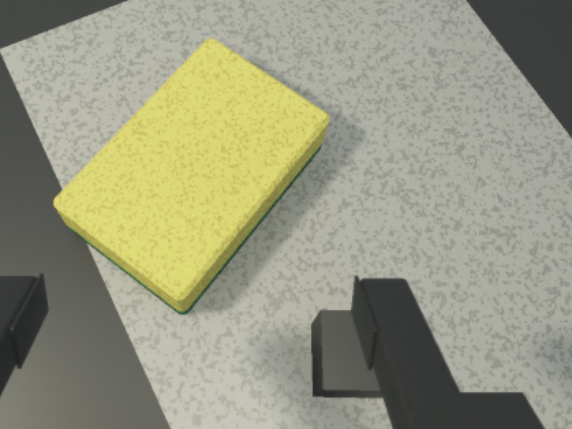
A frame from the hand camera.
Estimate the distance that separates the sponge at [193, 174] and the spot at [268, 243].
4.8 cm.
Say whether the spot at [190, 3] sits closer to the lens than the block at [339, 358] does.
No.
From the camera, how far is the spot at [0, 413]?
24.1 cm.
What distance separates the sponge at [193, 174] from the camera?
25.6 cm.
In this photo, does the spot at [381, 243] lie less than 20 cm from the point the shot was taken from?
No.
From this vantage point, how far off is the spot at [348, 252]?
28.1 cm.
